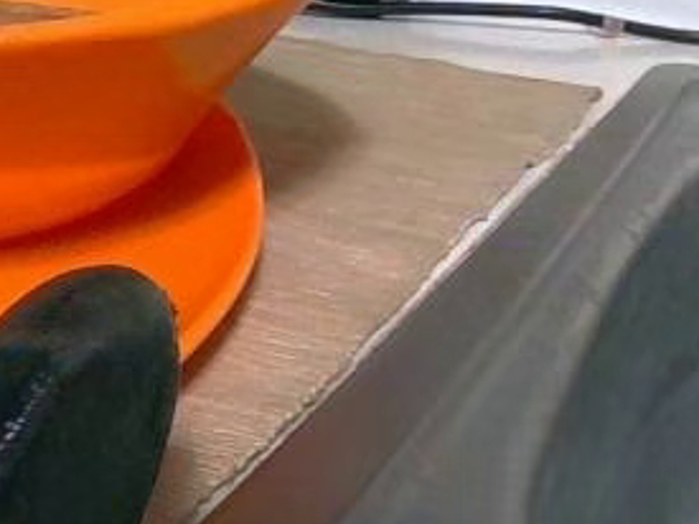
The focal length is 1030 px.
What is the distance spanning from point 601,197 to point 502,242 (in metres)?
0.048

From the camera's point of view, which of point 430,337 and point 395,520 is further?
point 430,337

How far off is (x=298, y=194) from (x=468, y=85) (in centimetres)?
13.3

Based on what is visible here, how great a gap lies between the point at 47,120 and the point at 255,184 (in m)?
0.054

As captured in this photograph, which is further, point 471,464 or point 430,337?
point 430,337

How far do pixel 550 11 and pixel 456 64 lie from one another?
74 millimetres

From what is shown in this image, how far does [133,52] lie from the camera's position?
0.160 m

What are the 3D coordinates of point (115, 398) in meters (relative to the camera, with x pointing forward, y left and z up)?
(0.084, 0.019, -0.011)

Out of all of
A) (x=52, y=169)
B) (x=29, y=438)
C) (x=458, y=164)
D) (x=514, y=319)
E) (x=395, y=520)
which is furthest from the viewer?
(x=458, y=164)

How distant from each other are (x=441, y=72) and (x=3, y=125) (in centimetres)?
24.4

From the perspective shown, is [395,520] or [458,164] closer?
[395,520]

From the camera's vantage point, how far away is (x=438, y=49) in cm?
43.4

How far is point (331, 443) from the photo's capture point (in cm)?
16.5

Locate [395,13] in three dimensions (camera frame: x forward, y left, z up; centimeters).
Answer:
(47.4, -2.2, 11.6)

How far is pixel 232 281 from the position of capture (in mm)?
181

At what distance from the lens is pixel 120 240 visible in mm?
213

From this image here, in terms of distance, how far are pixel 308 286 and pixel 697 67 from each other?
0.850ft

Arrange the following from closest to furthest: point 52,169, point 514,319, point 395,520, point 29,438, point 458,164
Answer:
point 29,438 < point 395,520 < point 52,169 < point 514,319 < point 458,164

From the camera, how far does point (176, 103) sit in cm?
18.6

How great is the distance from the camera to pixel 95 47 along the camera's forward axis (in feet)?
0.504

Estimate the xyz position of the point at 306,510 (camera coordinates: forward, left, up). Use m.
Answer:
(0.149, 0.006, -0.036)

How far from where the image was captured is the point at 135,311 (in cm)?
9.2

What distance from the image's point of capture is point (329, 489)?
0.154 metres
